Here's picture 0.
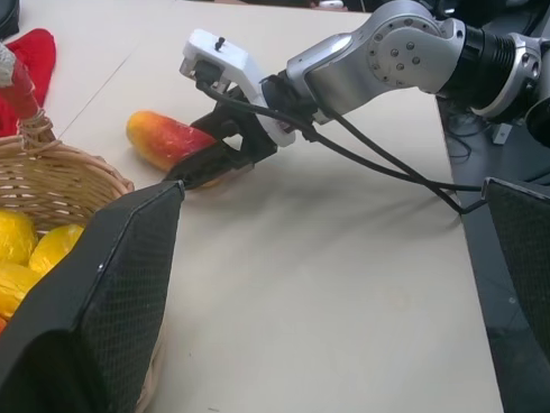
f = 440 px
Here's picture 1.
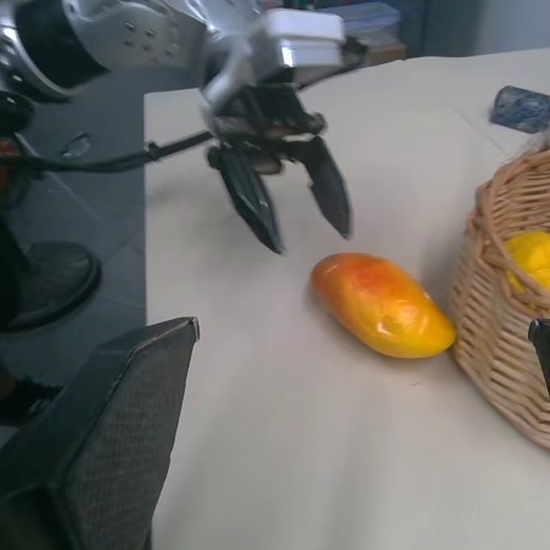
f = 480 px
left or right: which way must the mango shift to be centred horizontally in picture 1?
left

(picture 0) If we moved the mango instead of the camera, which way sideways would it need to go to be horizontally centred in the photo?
right

